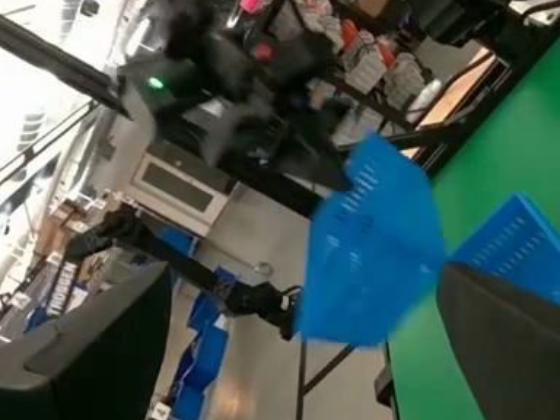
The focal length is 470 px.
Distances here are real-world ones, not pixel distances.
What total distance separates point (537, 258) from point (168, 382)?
3688mm

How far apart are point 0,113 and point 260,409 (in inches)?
117.53

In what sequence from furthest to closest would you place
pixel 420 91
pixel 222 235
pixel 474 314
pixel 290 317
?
pixel 222 235
pixel 420 91
pixel 290 317
pixel 474 314

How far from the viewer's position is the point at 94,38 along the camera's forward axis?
4122 mm

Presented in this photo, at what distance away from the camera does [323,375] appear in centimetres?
259.9

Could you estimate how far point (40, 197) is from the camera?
406.3cm

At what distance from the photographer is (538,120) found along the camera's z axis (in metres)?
0.57

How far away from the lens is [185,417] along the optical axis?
3.35m

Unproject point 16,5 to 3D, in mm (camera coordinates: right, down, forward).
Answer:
(-1950, -1518, 3390)

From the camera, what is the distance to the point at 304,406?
8.606 ft

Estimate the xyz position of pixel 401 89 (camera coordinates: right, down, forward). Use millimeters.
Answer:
(738, -732, 2916)

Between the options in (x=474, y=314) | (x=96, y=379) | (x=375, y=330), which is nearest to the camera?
(x=96, y=379)

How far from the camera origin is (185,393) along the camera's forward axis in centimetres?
343.0

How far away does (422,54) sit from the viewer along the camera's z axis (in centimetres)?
354.6

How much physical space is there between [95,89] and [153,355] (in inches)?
26.26

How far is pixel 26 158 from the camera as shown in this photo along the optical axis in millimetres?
3875

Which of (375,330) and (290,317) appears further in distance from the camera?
(290,317)

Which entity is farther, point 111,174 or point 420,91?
point 111,174

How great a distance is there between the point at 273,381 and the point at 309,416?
73.2 cm

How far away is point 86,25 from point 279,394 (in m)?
3.43

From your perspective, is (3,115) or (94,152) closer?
(3,115)

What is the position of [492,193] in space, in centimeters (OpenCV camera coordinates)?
(25.2, -2.0, 57.7)

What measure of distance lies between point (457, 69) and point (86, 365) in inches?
123.09
